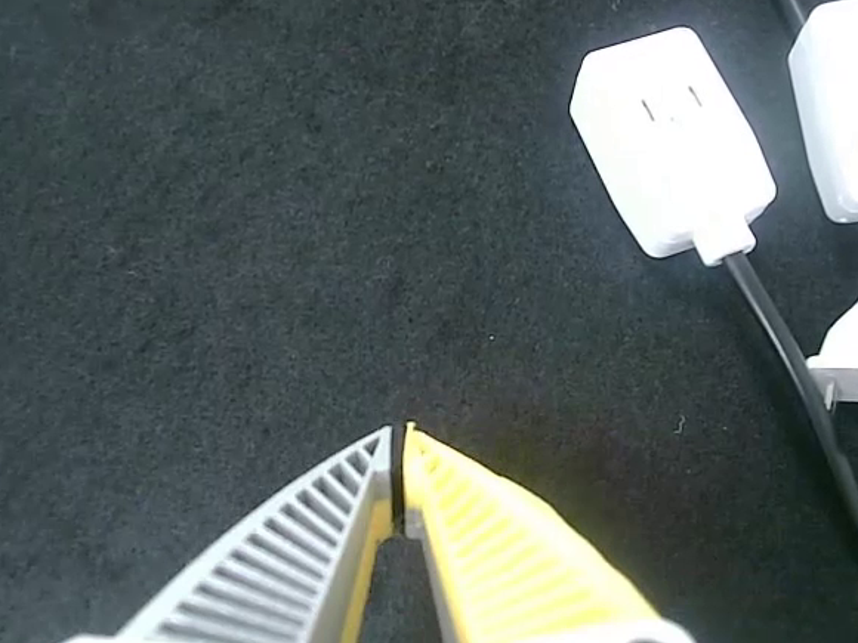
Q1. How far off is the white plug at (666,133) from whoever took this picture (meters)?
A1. 0.153 meters

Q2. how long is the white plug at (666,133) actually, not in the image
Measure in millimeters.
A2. 55 millimeters

